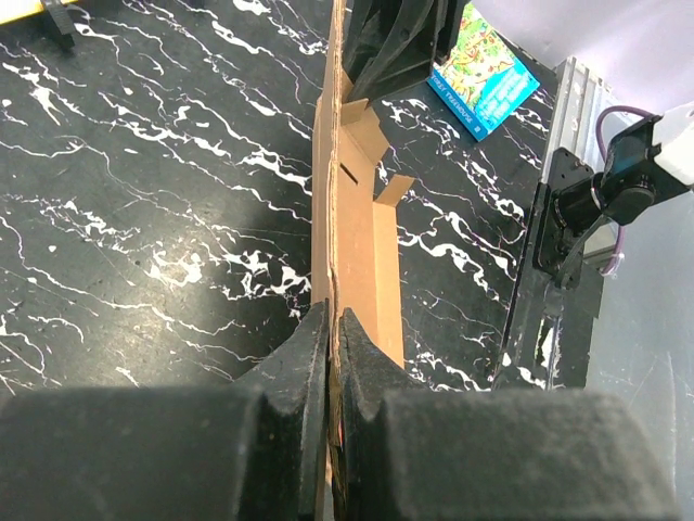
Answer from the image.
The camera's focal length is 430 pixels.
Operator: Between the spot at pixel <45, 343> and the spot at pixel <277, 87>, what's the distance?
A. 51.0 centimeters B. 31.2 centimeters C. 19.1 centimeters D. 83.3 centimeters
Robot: B
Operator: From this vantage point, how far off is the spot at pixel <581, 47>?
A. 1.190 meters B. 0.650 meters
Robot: B
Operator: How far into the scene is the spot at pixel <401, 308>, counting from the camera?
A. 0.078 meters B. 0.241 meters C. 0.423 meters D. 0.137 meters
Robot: C
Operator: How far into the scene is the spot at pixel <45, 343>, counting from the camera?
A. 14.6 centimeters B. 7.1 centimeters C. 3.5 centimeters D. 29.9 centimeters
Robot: D
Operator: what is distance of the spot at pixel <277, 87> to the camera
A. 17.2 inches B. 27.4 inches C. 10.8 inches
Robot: A
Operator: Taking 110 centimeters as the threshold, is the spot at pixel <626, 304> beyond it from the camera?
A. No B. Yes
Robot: A
